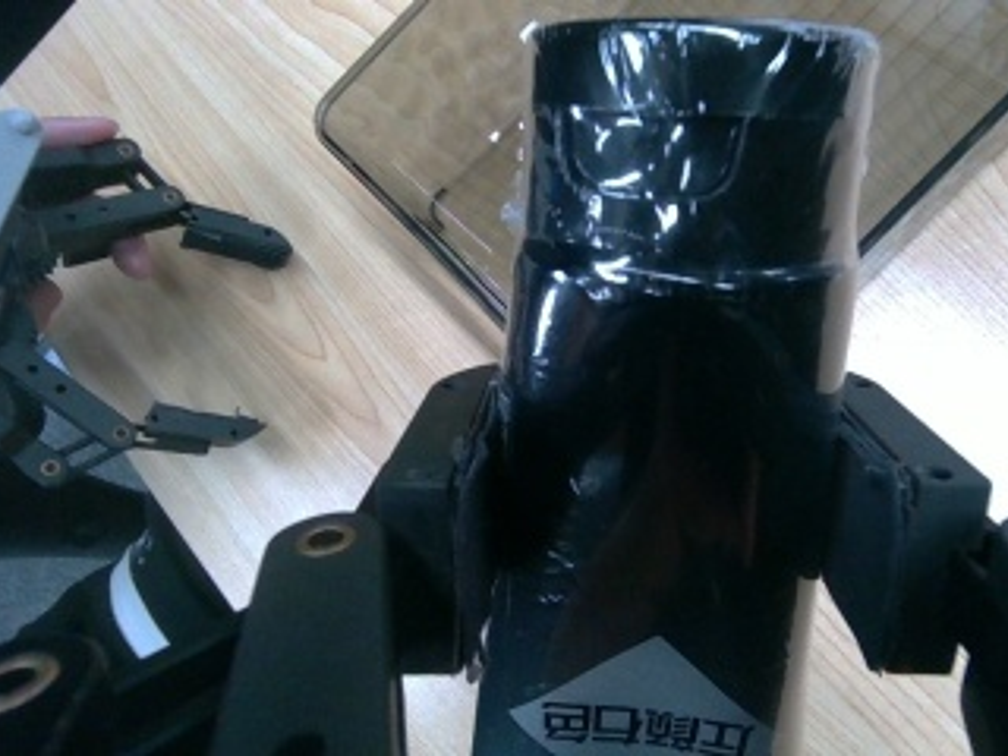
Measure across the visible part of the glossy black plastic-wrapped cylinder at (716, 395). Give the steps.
True size: about 3.9 cm
Edge pixels: (502, 373), (837, 408)
Apparent size = sqrt((837 - 502)^2 + (408 - 373)^2) = 337 px
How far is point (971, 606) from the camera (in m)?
0.070
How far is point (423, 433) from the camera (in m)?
0.082
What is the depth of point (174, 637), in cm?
38.4
